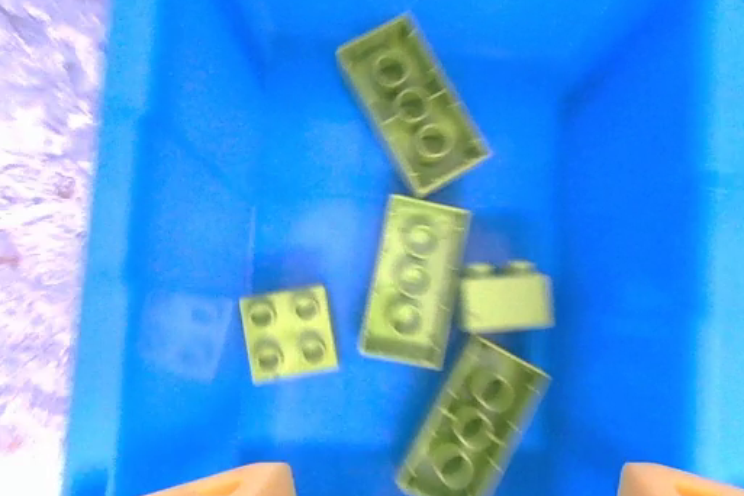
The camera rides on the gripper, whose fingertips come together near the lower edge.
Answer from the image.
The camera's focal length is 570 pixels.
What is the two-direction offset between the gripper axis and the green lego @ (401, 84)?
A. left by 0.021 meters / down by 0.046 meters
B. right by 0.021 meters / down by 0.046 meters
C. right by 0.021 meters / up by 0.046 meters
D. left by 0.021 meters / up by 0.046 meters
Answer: D.
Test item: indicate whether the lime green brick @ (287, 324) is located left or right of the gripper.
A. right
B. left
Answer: B.
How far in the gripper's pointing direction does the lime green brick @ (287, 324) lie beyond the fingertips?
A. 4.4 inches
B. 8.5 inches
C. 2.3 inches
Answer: A.
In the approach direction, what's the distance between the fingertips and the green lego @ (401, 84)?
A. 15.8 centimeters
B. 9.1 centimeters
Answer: A.
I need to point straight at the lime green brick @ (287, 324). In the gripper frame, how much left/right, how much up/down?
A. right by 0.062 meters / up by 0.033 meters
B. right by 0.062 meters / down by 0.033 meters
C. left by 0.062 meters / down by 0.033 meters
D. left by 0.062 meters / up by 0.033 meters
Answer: C.
